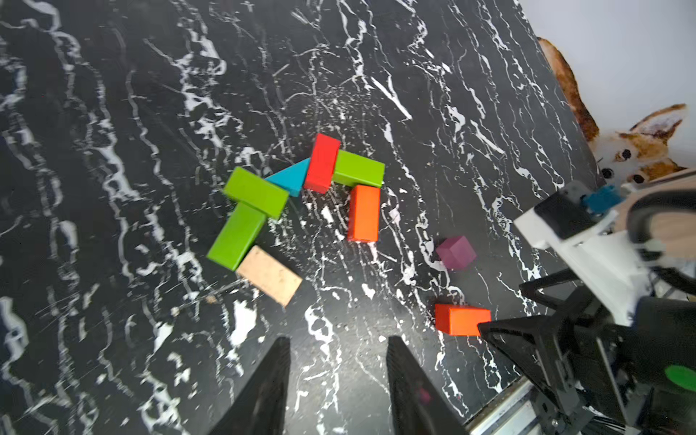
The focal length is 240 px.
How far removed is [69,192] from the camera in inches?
9.33

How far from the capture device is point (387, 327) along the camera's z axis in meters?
0.29

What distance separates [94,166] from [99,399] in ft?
0.67

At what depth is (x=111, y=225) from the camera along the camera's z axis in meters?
0.24

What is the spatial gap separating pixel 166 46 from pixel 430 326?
44.6cm

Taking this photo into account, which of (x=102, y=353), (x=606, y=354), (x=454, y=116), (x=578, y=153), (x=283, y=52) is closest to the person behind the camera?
(x=606, y=354)

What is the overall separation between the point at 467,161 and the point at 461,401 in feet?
0.97

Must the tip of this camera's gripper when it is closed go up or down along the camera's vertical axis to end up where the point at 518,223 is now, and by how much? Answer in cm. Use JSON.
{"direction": "up", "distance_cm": 4.3}

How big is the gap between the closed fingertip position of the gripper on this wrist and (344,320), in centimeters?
19.5

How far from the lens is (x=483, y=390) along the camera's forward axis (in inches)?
12.05

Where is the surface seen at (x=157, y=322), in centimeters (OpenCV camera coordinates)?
(-17.7, 9.9, 23.7)

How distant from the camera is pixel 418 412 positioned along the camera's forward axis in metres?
0.07

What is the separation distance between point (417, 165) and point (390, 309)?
18.2 centimetres

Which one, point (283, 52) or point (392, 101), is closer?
point (283, 52)

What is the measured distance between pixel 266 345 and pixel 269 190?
152mm

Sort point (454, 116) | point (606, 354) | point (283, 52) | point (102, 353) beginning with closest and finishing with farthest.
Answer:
point (606, 354) → point (102, 353) → point (283, 52) → point (454, 116)

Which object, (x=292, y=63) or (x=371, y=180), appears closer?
(x=371, y=180)

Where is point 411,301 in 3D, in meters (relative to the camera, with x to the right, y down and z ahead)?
(0.089, 0.102, 0.302)

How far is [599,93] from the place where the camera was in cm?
45.4

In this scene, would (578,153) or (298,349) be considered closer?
(298,349)

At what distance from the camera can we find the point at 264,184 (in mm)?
255

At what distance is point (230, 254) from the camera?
23.6cm

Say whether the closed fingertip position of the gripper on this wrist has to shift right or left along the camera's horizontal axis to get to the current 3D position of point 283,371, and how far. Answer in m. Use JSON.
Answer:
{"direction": "left", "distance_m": 0.019}

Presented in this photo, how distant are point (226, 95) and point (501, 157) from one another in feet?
1.32

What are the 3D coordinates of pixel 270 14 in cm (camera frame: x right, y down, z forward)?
(-9.2, -24.8, 32.4)

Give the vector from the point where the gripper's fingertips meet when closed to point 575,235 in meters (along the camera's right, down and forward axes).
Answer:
(0.167, -0.036, 0.076)

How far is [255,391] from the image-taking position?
66mm
